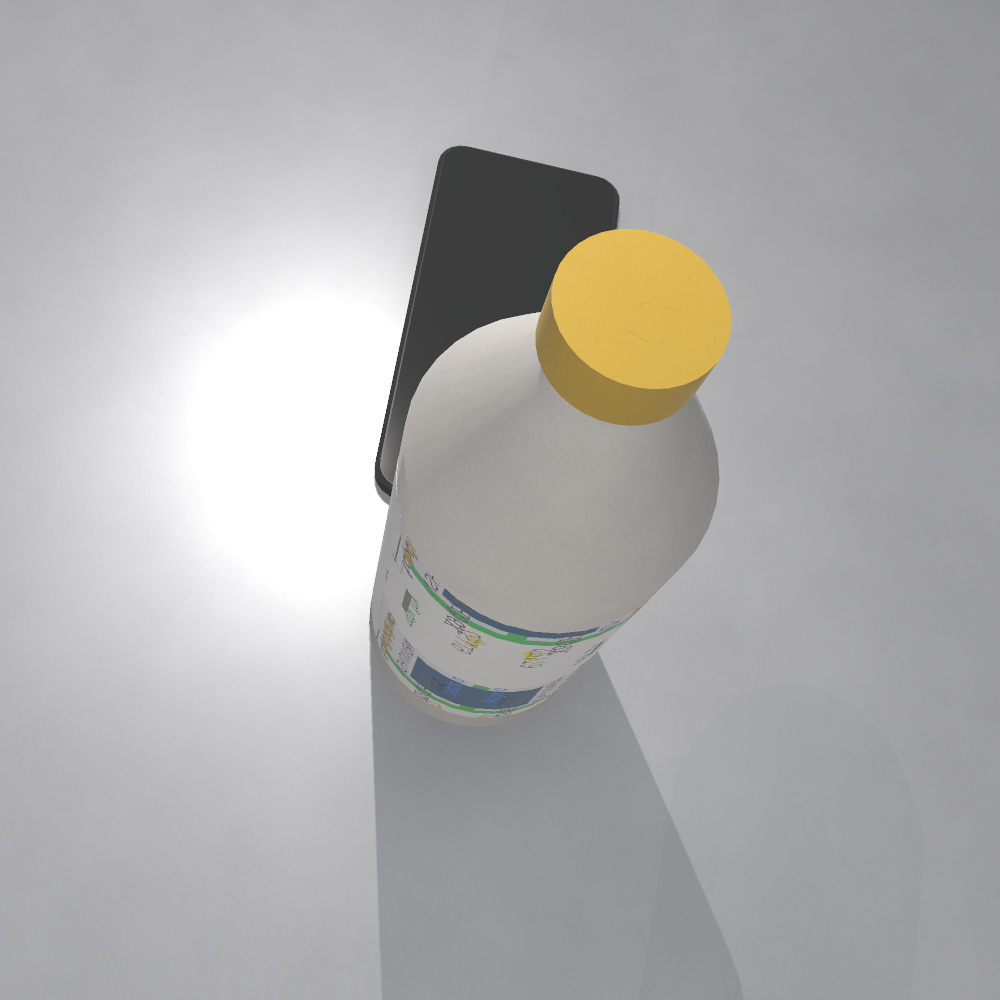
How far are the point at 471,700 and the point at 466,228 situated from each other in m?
0.18

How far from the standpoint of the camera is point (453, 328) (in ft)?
1.22

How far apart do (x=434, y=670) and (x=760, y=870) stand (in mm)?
127

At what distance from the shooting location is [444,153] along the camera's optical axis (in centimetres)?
40.0

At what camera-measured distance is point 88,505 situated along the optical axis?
0.33 metres

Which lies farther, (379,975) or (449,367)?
(379,975)

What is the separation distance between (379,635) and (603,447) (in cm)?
14.4

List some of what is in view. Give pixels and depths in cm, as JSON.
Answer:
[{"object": "bottle", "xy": [550, 481], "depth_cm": 19.2}]

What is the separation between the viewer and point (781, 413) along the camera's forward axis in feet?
1.28

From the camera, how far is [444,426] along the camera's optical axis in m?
0.21

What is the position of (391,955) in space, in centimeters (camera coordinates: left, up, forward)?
(3.1, -12.8, 30.0)

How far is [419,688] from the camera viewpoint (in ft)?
1.00

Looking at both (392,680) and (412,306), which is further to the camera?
(412,306)

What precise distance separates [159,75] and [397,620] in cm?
25.0

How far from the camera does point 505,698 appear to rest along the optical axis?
28.9cm

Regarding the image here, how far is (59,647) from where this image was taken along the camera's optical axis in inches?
12.46

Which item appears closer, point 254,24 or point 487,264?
point 487,264

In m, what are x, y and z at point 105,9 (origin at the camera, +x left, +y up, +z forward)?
(0.151, 0.188, 0.408)
